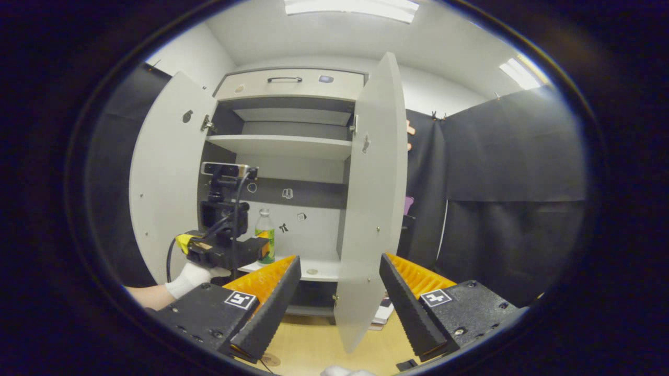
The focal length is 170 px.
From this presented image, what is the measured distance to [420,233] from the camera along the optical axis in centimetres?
95.9

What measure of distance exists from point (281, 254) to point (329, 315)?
36.6cm

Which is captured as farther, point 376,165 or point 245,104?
point 245,104

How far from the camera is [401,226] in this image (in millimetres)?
184

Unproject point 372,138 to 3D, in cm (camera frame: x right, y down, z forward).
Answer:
(6.7, -11.0, 28.1)

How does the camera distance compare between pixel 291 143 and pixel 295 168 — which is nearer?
pixel 291 143

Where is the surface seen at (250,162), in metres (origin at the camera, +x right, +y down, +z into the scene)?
(-0.351, -0.138, 0.619)

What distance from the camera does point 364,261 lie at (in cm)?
26.3

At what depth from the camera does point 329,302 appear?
1.849 ft

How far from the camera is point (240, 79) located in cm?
39.6

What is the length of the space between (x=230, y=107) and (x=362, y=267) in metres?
0.705

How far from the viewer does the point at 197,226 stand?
1.279ft

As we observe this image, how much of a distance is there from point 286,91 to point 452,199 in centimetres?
112.1

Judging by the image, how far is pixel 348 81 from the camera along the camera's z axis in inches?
17.67

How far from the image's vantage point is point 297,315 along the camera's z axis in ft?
1.664

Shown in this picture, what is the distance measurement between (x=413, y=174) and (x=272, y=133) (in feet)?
2.761
